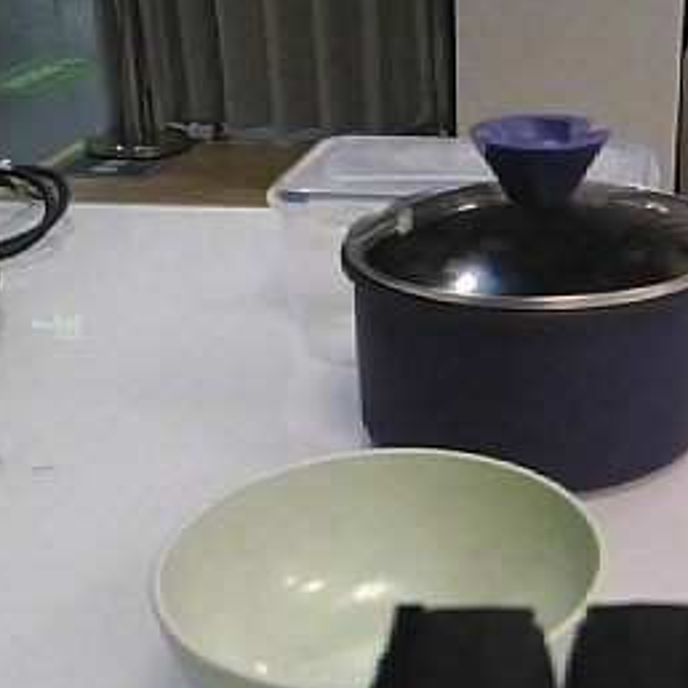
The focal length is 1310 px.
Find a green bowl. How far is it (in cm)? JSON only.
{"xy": [372, 593], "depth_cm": 46.6}
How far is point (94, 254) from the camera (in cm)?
84.5
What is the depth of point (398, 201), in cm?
62.0
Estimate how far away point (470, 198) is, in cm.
61.1
